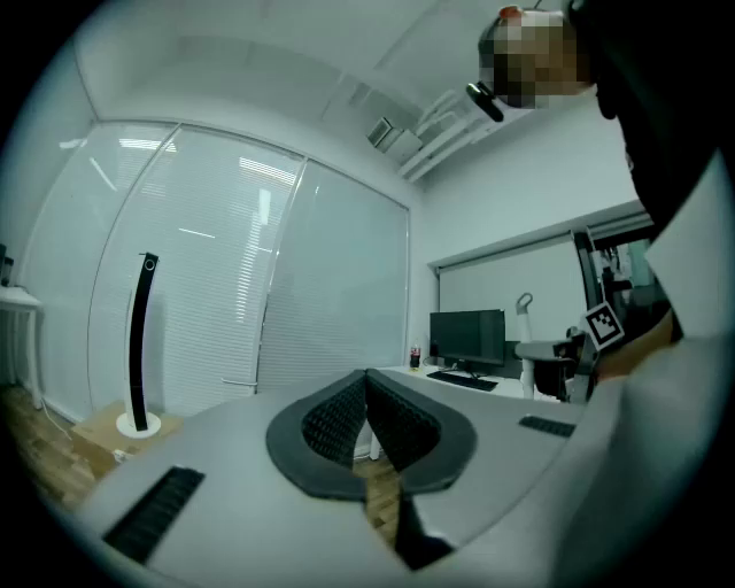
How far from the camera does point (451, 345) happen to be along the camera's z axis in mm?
1220

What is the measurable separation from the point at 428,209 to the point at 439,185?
0.332 metres

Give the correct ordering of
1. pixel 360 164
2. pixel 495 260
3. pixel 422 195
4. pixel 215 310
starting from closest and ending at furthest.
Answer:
pixel 215 310 → pixel 495 260 → pixel 360 164 → pixel 422 195

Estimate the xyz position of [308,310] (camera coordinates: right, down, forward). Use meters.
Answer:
(-0.369, 0.121, 1.066)

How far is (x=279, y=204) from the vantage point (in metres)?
1.028

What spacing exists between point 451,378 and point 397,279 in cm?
90.9

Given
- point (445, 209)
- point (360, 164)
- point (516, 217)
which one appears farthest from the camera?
point (445, 209)

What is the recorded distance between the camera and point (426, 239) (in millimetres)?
1828

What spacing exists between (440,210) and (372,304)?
51.73 inches

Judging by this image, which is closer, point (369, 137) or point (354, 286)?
point (354, 286)

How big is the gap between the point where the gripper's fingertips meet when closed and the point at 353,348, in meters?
1.154

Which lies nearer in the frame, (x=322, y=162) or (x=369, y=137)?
(x=322, y=162)

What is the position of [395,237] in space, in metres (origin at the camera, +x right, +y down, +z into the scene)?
(0.278, -0.520, 1.590)

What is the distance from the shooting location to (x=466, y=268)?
153.1 centimetres

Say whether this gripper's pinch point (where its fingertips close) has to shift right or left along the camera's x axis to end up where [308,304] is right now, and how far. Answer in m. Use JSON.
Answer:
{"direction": "left", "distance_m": 0.378}

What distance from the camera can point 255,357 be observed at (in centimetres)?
84.2

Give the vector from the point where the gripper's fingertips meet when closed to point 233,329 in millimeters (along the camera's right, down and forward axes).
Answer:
(-741, 154, 700)

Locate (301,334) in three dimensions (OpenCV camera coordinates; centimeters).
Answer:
(-40.3, 26.9, 102.2)

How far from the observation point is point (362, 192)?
4.716 ft

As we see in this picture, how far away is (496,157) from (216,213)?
2.351 meters

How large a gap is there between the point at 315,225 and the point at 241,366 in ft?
3.338

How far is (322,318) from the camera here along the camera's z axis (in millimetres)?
1109

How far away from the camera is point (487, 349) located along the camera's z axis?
3.218 feet

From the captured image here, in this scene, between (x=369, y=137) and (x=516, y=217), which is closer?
(x=516, y=217)

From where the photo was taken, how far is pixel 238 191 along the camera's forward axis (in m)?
0.873

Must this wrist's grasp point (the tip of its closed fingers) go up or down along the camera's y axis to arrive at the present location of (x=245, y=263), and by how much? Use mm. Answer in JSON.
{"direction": "up", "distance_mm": 218}

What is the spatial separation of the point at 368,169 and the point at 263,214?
1.122m
